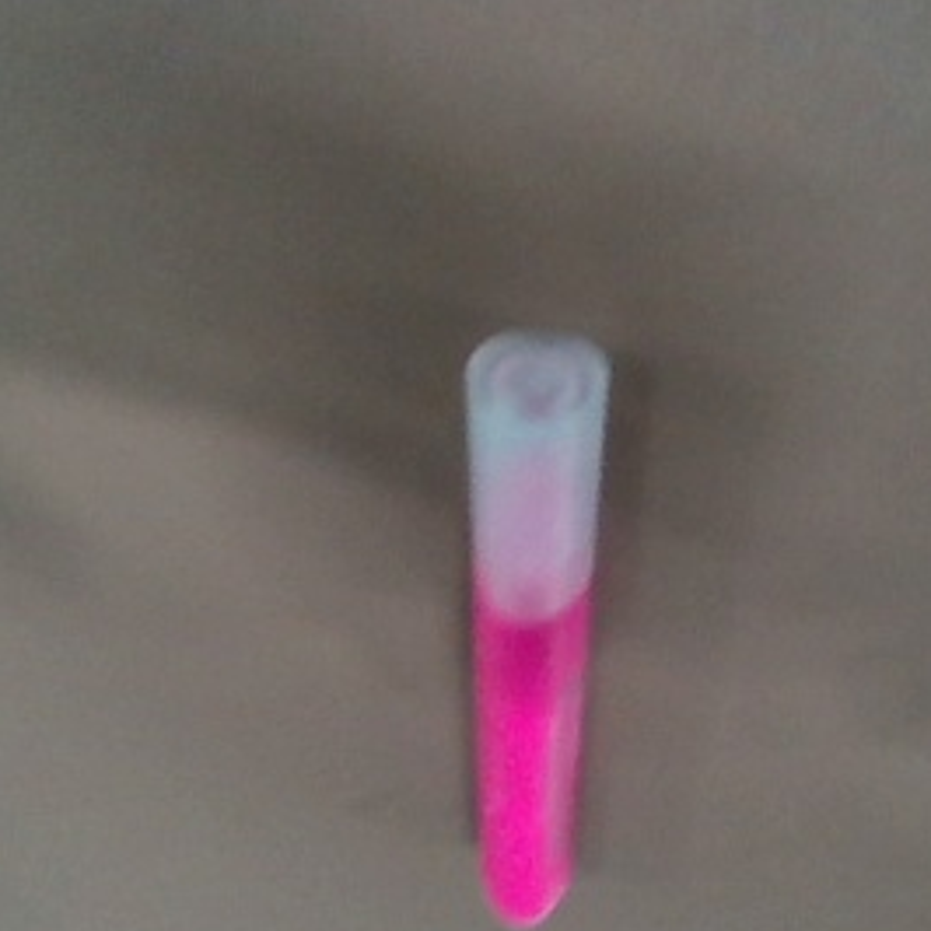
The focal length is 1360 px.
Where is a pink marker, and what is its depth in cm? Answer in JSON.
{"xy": [537, 383], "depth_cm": 15.0}
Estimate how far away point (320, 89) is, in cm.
12.7
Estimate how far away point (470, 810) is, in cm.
23.7
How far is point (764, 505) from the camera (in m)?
0.164
